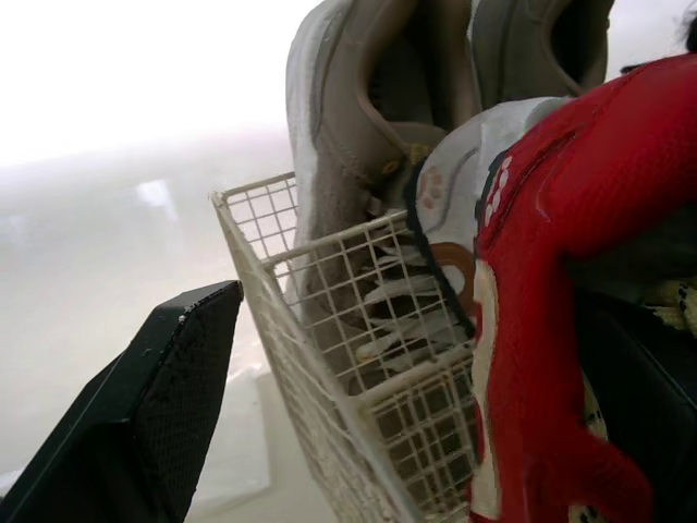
Question: How far away from the viewer does the spot at pixel <547, 318> sit? (Unit: inches)
Answer: roughly 3.1 inches

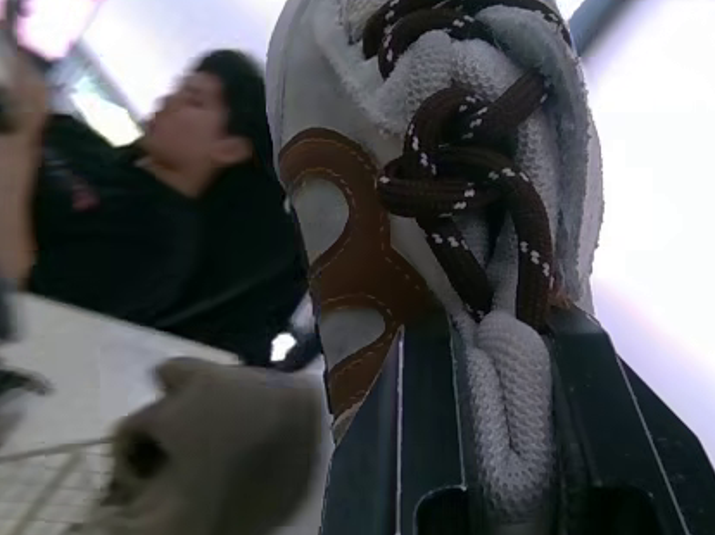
Question: How far away from the viewer does the spot at pixel <63, 225> sit? (Unit: inches)
Answer: roughly 40.4 inches

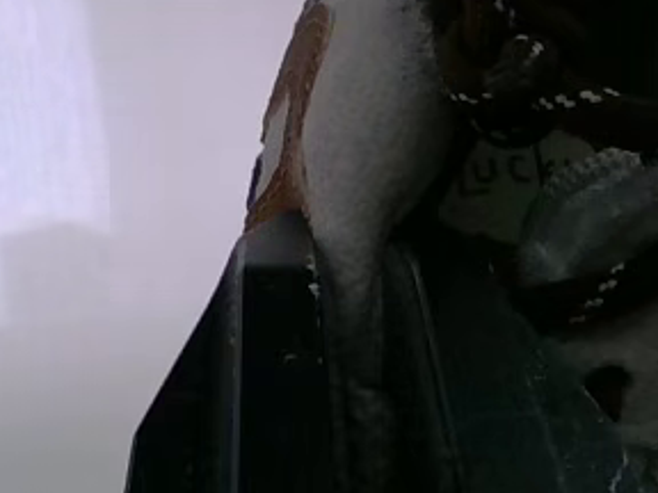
Question: How far away from the viewer does the spot at pixel <551, 170> sit? (Unit: inches)
Answer: roughly 3.3 inches

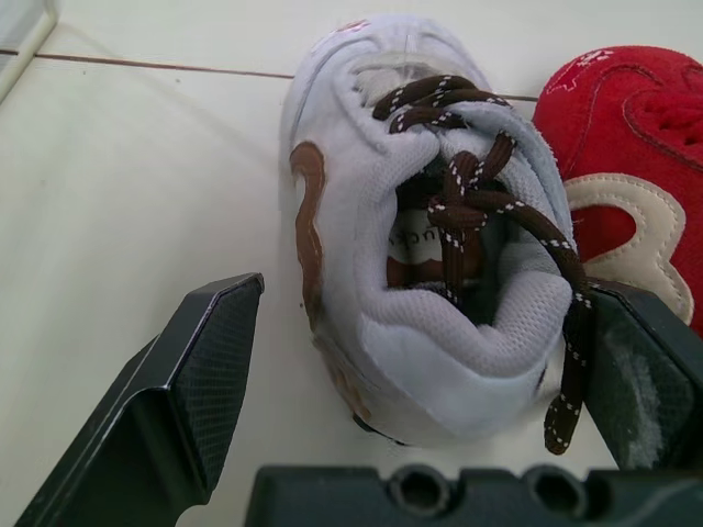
Question: How far away from the viewer does the spot at pixel <238, 408> sit? (Unit: inches)
Answer: roughly 3.3 inches

